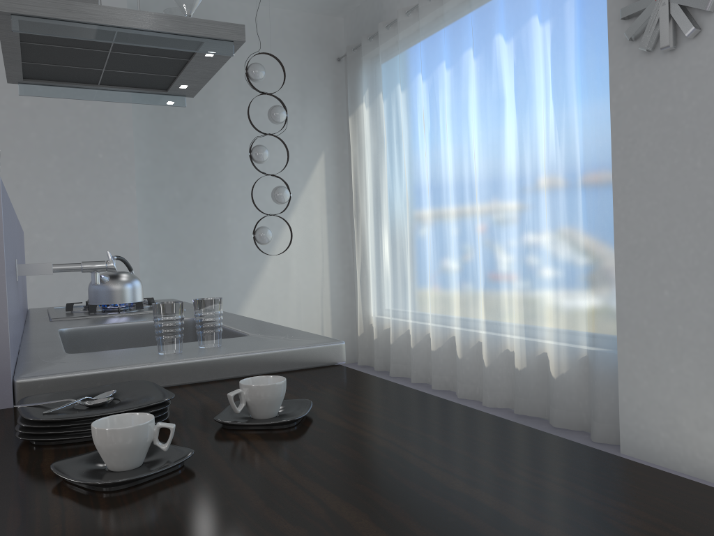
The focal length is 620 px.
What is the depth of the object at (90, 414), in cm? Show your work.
Opposite edges: (16, 422), (169, 406)
Actual size ≈ 26.0 cm
Apparent size = √((169 - 16)² + (422 - 406)²) = 154 px
Distance from the camera = focal length · actual size / apparent size = 620 · 26.0 / 154 = 104.7 cm
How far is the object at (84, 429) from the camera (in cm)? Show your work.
Opposite edges: (15, 432), (168, 421)
Actual size ≈ 25.9 cm
Apparent size = √((168 - 15)² + (432 - 421)²) = 153 px
Distance from the camera = focal length · actual size / apparent size = 620 · 25.9 / 153 = 105.0 cm
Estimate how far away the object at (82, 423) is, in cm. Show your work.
Opposite edges: (15, 428), (168, 417)
Actual size ≈ 25.9 cm
Apparent size = √((168 - 15)² + (428 - 417)²) = 153 px
Distance from the camera = focal length · actual size / apparent size = 620 · 25.9 / 153 = 105.0 cm
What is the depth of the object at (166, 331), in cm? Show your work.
Opposite edges: (167, 301), (170, 354)
Actual size ≈ 12.4 cm
Apparent size = √((170 - 167)² + (354 - 301)²) = 53 px
Distance from the camera = focal length · actual size / apparent size = 620 · 12.4 / 53 = 145.1 cm
